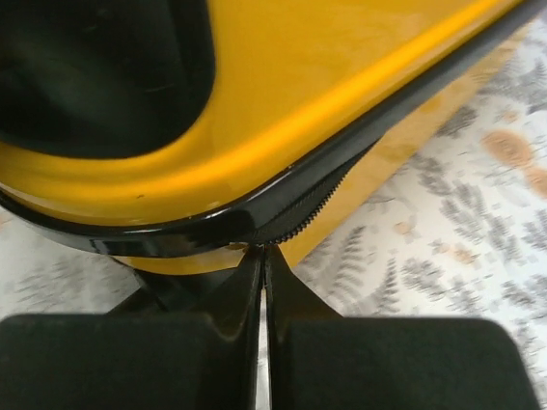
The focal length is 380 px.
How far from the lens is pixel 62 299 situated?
0.720ft

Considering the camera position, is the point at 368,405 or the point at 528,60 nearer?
the point at 368,405

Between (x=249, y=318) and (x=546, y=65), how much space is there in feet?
1.44

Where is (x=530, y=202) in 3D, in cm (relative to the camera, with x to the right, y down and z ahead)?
(18.4, -0.2, 27.3)

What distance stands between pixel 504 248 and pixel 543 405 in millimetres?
93

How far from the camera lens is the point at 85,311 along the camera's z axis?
0.22 m

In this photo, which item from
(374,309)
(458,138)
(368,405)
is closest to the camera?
(368,405)

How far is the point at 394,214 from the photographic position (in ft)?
0.86

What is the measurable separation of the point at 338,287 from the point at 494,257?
10.6 centimetres

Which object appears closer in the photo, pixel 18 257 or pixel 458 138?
pixel 18 257

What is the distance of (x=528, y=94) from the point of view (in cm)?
34.8

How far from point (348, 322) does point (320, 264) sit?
206 millimetres

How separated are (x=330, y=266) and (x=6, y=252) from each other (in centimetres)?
20.6

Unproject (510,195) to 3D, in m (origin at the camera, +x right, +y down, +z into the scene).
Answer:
(0.172, -0.007, 0.276)

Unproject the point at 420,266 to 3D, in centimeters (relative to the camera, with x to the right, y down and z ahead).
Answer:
(9.2, 3.9, 23.9)

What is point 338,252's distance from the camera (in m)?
0.24

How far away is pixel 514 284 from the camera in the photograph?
234mm

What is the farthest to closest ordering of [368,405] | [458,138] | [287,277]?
1. [458,138]
2. [287,277]
3. [368,405]

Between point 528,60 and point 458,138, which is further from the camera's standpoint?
point 528,60

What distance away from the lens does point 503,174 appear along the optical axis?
0.944ft

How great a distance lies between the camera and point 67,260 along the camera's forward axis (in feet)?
0.77

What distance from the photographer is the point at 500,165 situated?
293 mm

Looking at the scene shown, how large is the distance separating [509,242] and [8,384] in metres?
0.28
